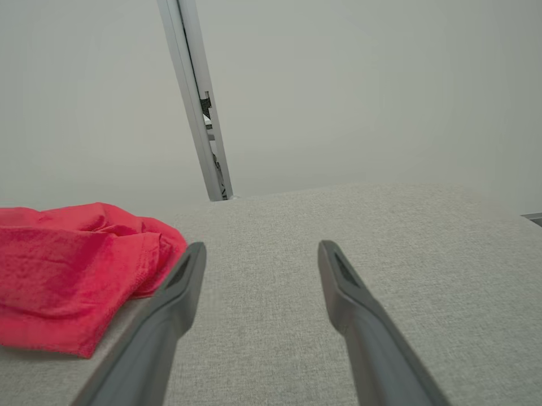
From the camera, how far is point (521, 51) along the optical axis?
622 millimetres

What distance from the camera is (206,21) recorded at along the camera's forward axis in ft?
1.893

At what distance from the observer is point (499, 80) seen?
0.649m

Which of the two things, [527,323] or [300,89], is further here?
[300,89]

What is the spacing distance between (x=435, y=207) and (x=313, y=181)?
403 mm

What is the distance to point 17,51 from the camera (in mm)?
553

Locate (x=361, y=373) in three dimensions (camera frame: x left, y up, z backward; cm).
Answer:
(-2.2, -4.3, -6.7)

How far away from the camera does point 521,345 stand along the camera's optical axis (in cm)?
17.9

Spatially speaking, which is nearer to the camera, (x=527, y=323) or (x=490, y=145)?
(x=527, y=323)

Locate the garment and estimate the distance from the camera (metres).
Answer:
(27,270), 0.194 metres

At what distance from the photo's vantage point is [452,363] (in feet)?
0.568

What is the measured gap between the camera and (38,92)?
1.935 feet

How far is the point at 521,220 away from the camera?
31.9 cm

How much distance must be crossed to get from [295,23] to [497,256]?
55.0 centimetres

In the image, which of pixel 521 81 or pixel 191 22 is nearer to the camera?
pixel 191 22

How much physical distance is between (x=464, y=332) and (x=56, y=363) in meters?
0.296

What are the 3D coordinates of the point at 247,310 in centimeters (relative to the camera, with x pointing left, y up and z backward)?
(2.0, -8.8, -21.9)

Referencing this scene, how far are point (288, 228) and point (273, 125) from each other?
0.402 meters
